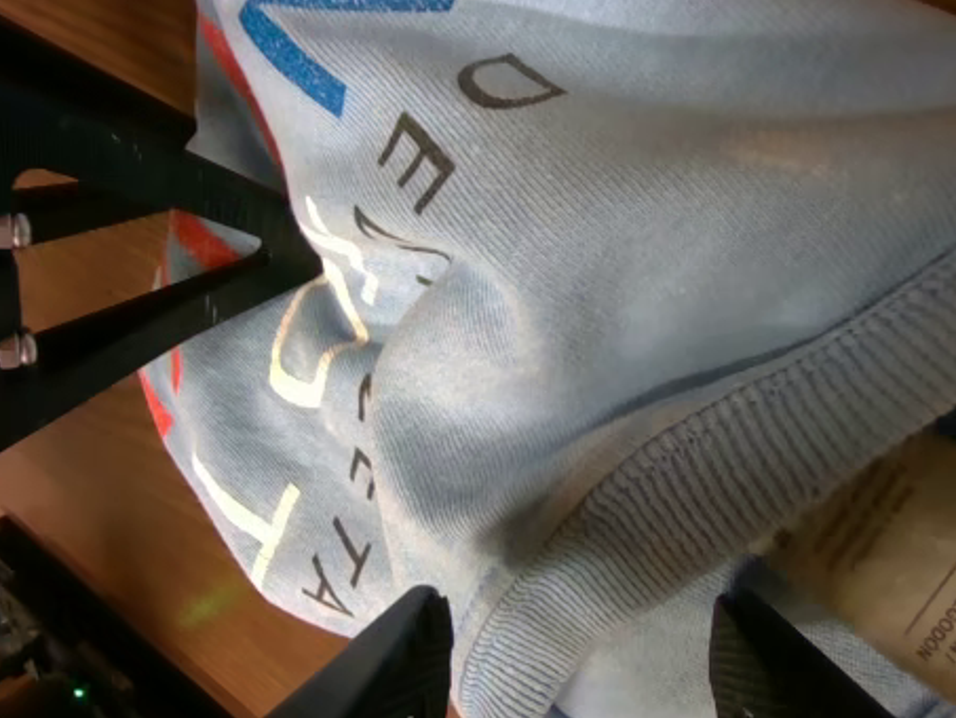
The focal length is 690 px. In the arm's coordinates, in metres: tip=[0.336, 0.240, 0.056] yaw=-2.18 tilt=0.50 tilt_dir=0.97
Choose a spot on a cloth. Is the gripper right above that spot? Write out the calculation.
Cloth: pixel (722, 235)
Spot straight below the gripper: (594, 602)
Offset right in the image ≈ 0.011 m
Offset up in the image ≈ 0.051 m
Image right, in the arm's axes = (cos(yaw), sin(yaw)) = (cos(-2.18), sin(-2.18)) = (-0.572, -0.820)
Image up, in the arm's axes = (-sin(yaw), cos(yaw)) = (0.820, -0.572)
Move = offset right × image right + offset up × image up = 0.011 × (-0.572, -0.820) + 0.051 × (0.820, -0.572) = (0.036, -0.038) m
Goal = tip + move = (0.336, 0.240) + (0.036, -0.038) = (0.372, 0.202) m
Distance to move = √(0.036² + (-0.038)²) = 0.052 m
Lined up (within 0.02 m)? 0.052 ≥ 0.02, so no
